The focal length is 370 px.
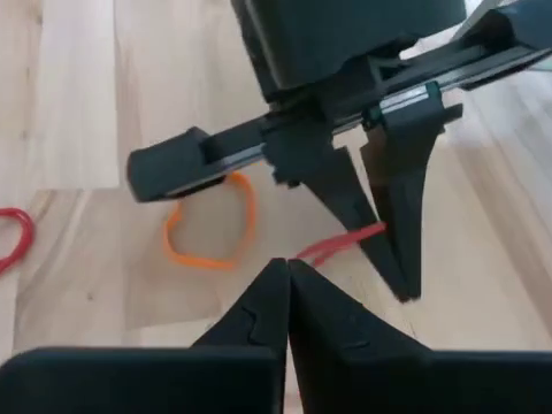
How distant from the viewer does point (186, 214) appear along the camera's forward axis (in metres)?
0.210

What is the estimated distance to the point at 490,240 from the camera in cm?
26.9

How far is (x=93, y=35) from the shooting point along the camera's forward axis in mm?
256

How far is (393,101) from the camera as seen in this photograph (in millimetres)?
141

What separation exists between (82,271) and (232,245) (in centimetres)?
7.8

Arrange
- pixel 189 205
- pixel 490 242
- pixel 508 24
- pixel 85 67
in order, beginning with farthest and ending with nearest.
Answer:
pixel 490 242
pixel 85 67
pixel 189 205
pixel 508 24

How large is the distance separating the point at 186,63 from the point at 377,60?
17.3 cm

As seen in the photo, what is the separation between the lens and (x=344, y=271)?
0.222m

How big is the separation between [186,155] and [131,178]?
0.023m

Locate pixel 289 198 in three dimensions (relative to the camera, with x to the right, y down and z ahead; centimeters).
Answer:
(0.8, -0.5, 23.6)

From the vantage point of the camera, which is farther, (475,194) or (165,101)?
(475,194)

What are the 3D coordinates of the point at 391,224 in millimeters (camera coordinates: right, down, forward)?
(48, 7, 157)

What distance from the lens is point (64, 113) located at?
0.218 m

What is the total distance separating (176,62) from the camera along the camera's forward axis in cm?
26.5

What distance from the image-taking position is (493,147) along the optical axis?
324mm

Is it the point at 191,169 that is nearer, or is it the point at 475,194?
the point at 191,169

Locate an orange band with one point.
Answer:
(212, 230)

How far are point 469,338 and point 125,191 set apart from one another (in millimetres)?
218
